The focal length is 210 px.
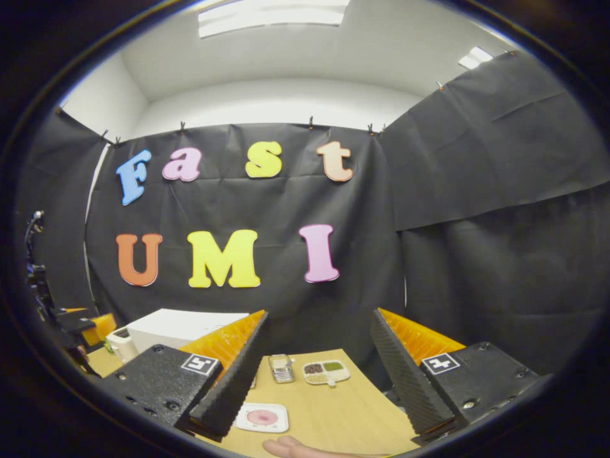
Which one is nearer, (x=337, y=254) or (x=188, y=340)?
(x=188, y=340)

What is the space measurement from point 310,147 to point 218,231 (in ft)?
2.322

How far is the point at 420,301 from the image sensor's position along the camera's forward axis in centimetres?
83.0

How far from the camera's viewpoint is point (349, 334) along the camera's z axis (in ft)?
2.924

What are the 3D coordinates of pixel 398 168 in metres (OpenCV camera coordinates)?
(0.512, -0.378, 0.994)

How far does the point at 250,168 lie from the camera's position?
985 millimetres

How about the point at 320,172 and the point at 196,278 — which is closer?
the point at 196,278

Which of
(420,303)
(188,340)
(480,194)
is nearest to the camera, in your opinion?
(188,340)

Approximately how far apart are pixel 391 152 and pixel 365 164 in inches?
7.27

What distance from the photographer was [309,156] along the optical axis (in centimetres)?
105.6

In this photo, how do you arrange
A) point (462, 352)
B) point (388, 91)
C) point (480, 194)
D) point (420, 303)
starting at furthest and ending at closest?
point (388, 91) → point (420, 303) → point (480, 194) → point (462, 352)

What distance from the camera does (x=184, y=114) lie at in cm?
137.1

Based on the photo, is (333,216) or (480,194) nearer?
(480,194)

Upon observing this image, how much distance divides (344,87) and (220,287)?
235.0 centimetres

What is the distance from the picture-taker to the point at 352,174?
1.062 meters

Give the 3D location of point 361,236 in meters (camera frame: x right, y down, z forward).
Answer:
(0.287, 0.042, 1.002)

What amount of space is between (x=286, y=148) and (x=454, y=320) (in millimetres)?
1273

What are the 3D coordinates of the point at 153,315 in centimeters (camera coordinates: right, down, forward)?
(-61.9, 38.8, 58.5)

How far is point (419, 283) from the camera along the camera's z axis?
0.852 m

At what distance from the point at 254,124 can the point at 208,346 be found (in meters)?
1.240

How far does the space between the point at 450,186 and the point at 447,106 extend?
0.450 m

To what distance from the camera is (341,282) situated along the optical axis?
37.13 inches

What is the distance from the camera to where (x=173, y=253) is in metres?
0.828
